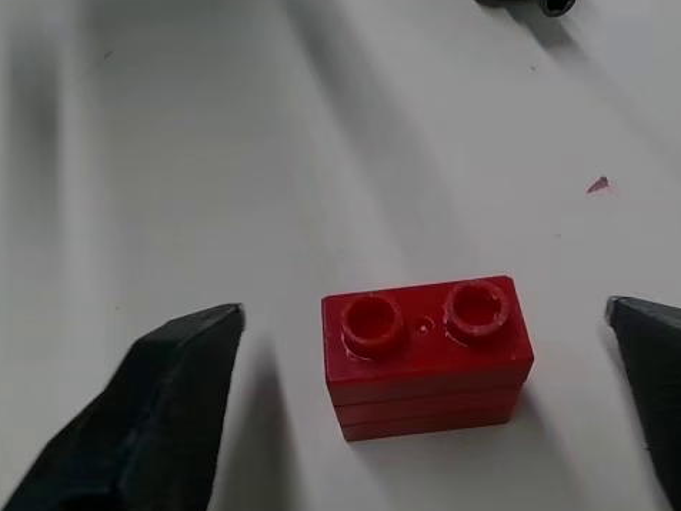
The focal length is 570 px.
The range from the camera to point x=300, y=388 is 11.0cm.
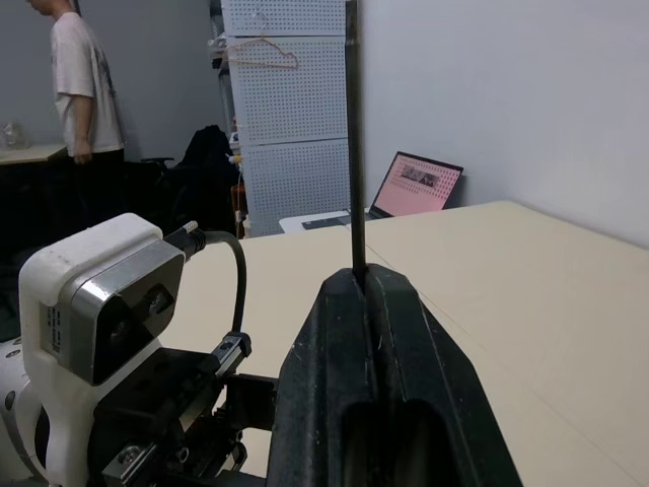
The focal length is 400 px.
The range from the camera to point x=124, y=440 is 13.0cm.
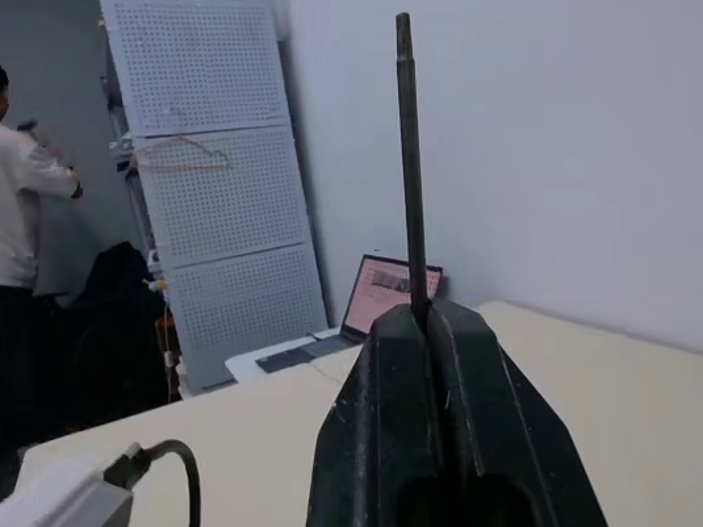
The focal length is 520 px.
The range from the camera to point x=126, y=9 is 127.0cm.
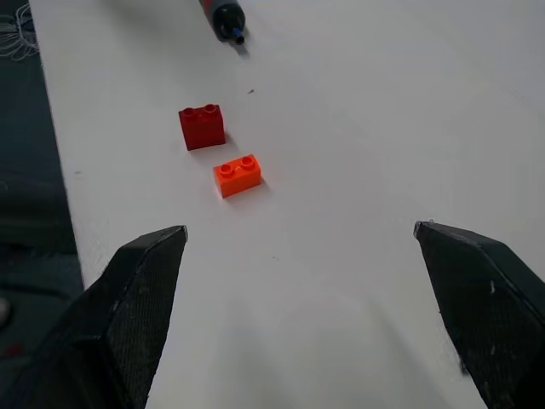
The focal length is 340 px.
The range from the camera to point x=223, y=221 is 23.5cm.
